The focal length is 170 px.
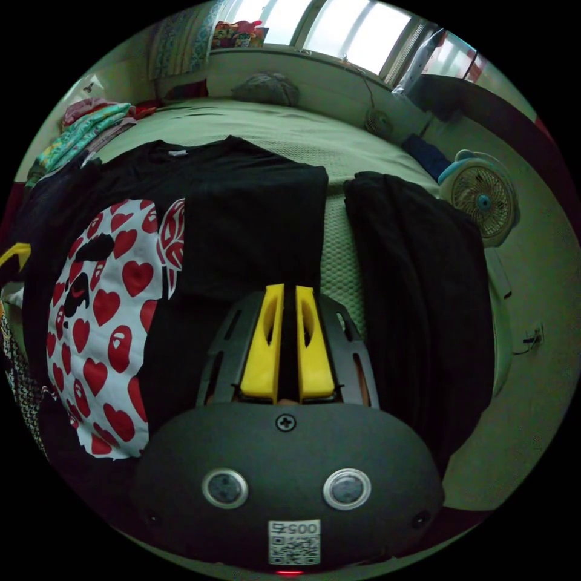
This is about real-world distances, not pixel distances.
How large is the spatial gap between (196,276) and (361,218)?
0.188 metres

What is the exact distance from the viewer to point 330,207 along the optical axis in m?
0.223

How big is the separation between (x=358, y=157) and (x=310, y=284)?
1.525ft

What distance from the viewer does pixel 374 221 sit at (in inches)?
6.20

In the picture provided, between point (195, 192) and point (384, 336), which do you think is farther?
point (195, 192)

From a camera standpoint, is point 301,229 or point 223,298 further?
point 301,229

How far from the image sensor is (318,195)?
0.200 meters

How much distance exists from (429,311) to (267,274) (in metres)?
0.146

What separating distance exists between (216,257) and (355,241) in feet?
0.520

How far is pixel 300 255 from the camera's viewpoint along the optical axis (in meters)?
0.173

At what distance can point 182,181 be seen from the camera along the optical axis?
18.3cm

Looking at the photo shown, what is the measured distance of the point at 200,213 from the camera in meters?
0.163

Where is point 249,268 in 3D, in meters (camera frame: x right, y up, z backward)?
(-0.041, 0.026, -0.158)

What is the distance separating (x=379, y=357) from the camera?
0.432 feet

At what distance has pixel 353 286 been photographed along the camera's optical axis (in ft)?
0.587

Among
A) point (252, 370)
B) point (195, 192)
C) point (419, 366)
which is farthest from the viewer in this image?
point (195, 192)

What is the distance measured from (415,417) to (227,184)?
0.310 metres

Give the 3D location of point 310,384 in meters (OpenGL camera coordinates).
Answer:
(0.007, -0.036, -0.062)

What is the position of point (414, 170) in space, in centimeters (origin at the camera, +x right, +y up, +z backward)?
(57.8, 58.6, -54.2)

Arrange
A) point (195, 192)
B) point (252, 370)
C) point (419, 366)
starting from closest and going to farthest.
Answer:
1. point (252, 370)
2. point (419, 366)
3. point (195, 192)

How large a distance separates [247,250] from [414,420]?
0.686 ft

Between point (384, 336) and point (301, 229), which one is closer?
point (384, 336)

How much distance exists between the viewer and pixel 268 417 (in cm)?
4.6
